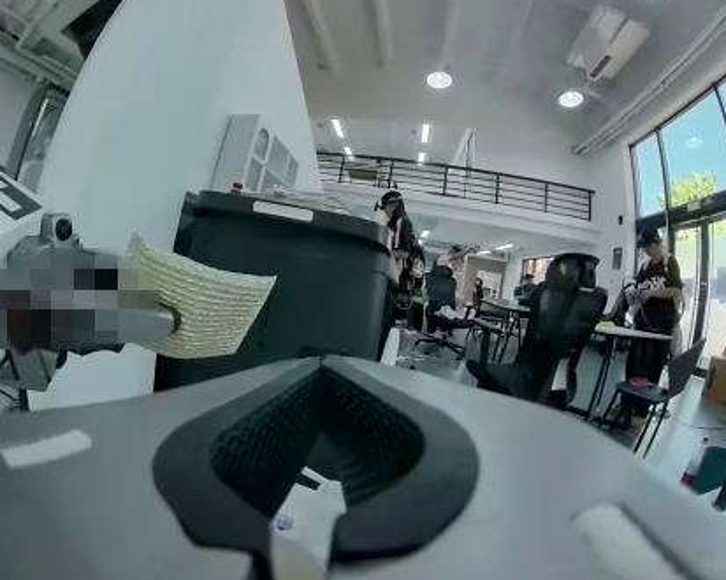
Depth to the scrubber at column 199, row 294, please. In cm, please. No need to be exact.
16
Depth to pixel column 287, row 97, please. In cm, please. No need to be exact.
207
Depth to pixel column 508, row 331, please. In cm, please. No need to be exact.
327
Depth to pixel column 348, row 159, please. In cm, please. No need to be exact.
536
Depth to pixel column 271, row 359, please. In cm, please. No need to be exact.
57
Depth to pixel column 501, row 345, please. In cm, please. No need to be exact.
337
